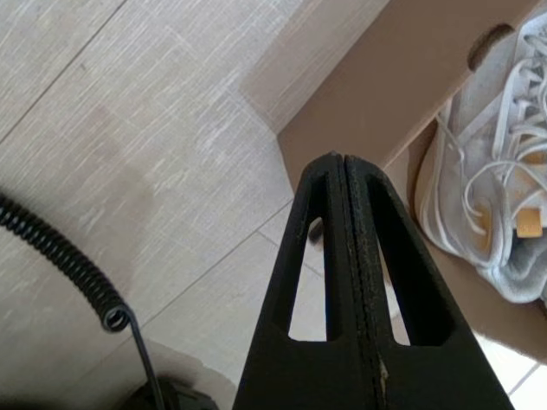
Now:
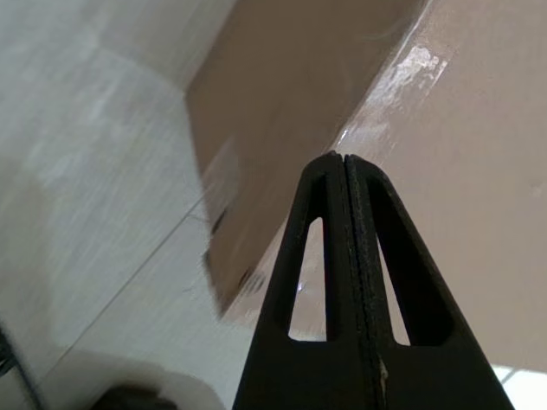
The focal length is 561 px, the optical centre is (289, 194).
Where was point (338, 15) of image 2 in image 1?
[420, 98]
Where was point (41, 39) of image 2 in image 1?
[186, 85]
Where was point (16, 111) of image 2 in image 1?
[153, 134]
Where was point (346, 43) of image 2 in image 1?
[426, 117]
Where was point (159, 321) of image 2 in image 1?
[211, 321]
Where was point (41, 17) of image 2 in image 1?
[191, 70]
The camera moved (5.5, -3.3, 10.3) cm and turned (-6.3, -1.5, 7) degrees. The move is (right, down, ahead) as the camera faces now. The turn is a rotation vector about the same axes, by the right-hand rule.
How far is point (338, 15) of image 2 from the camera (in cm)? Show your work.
In image 1: (420, 98)
Lens distortion: small
With the camera's turn undone = (420, 98) rotated by (6.3, 1.5, -7) degrees = (422, 15)
Disparity in x = 422 - 338 = 84 px
Pixels from centre = 422 - 289 = 133 px
Depth = (focal length * move right - pixels from centre * move ahead) / disparity = (561 * 5.5 - 133 * 10.3) / 84 = (3085.5 - 1369.9) / 84 = 1715.6 / 84 = 20.4 cm
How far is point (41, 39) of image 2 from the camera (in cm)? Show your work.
In image 1: (186, 85)
Lens distortion: small
With the camera's turn undone = (186, 85) rotated by (6.3, 1.5, -7) degrees = (182, 33)
Disparity in x = 182 - 41 = 141 px
Pixels from centre = 182 - 289 = -107 px
Depth = (focal length * move right - pixels from centre * move ahead) / disparity = (561 * 5.5 - (-107) * 10.3) / 141 = (3085.5 - (-1102.1)) / 141 = 4187.6 / 141 = 29.7 cm
